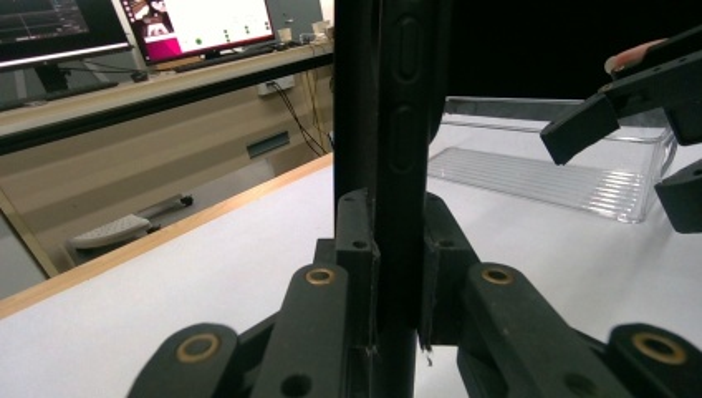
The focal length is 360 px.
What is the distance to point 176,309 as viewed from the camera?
30.2cm

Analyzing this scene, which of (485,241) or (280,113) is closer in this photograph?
(485,241)

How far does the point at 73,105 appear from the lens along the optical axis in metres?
1.120

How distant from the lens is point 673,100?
0.185m

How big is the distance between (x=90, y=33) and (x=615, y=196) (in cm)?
182.2

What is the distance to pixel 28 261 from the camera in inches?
44.93

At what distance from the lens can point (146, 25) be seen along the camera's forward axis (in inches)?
60.59

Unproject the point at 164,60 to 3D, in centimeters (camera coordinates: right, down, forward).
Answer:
(-84.5, -62.3, 160.8)

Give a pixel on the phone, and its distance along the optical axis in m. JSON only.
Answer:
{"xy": [401, 125], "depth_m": 0.076}

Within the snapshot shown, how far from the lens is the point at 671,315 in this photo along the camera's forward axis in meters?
0.212

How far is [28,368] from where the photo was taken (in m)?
0.269

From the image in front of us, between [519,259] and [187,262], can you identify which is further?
[187,262]

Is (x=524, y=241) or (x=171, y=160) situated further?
(x=171, y=160)

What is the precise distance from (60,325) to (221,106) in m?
1.252

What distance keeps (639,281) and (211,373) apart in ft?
0.943

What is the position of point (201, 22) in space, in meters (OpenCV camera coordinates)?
(-0.690, -0.806, 1.630)

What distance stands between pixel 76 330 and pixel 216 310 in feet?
0.402

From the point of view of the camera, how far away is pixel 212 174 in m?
1.496
